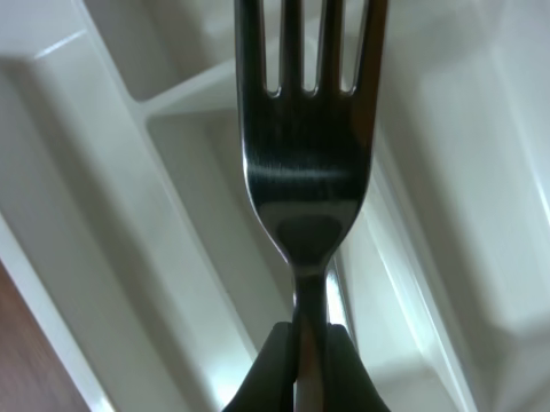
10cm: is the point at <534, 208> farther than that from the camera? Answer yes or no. Yes.
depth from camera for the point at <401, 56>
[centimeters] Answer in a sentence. It's about 21.1cm away.
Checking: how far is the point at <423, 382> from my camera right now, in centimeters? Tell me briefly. Approximately 24.6cm.
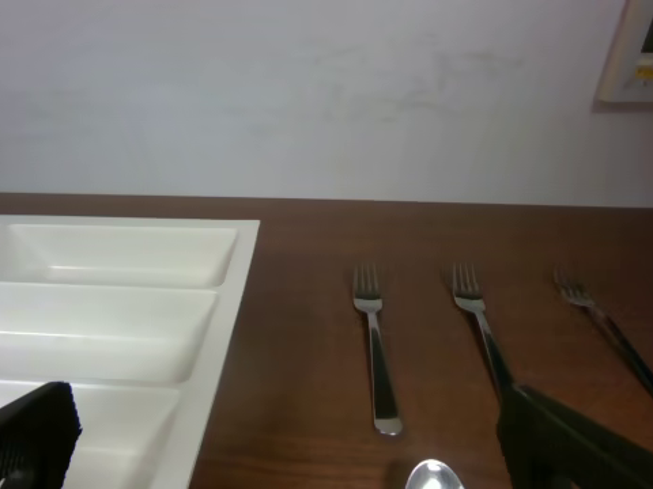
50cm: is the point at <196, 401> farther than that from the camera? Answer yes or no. No.
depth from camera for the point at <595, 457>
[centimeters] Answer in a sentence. It's about 7.0cm away.
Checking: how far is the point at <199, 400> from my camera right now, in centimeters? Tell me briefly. Approximately 24.3cm.
